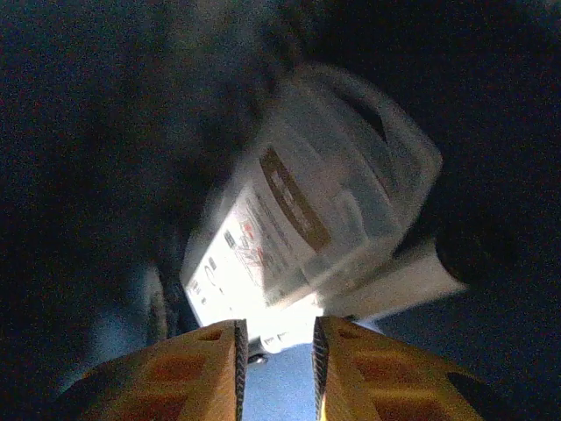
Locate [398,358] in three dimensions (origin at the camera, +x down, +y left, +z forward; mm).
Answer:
(31, -24, 70)

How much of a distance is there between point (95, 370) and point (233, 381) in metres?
0.027

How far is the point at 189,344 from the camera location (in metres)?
0.074

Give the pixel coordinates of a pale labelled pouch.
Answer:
[333,194]

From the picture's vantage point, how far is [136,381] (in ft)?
0.199

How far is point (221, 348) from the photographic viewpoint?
0.072 metres

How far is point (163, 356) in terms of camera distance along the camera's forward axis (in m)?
0.070

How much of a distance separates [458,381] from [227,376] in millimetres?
42

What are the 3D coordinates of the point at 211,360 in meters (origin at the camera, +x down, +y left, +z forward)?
(0.030, 0.014, 0.069)

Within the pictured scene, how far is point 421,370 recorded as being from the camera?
64 mm

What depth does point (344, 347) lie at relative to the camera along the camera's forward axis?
2.86 inches

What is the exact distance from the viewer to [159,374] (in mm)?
69

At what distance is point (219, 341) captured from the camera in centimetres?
7.5
